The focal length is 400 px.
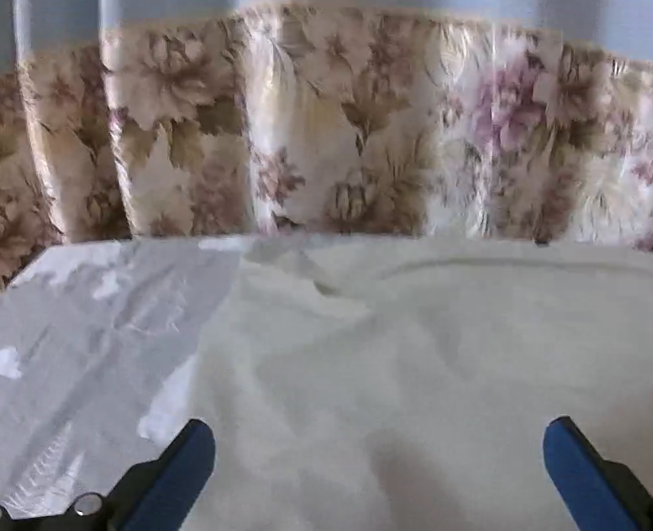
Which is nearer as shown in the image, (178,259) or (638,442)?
(638,442)

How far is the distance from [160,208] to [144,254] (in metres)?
0.08

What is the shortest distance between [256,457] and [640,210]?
571mm

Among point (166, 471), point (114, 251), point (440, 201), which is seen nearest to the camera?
point (166, 471)

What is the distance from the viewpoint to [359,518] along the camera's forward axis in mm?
152

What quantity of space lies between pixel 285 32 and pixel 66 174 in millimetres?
329

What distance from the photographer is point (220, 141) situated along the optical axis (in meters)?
0.50

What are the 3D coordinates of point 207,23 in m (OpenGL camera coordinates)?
(-0.152, 0.294, -0.411)

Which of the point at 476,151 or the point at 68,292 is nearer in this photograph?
the point at 68,292

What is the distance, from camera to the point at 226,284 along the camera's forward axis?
0.36 meters

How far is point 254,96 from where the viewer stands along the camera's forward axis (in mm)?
382

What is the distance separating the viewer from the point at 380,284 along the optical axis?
273mm

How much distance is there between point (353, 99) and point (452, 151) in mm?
147

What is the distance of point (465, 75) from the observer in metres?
0.42

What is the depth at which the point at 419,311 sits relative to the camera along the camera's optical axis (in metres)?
0.25

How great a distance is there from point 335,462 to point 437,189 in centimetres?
42.0

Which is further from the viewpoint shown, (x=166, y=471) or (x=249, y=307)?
(x=249, y=307)

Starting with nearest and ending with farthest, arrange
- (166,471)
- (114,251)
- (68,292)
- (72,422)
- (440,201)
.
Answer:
(166,471), (72,422), (68,292), (114,251), (440,201)

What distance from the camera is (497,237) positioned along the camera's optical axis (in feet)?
1.58

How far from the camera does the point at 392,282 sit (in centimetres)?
27.4

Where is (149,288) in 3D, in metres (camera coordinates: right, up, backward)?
(-0.172, -0.019, -0.362)

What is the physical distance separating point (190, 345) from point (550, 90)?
0.46m

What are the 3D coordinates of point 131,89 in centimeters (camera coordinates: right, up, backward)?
(-22.1, 19.7, -38.1)
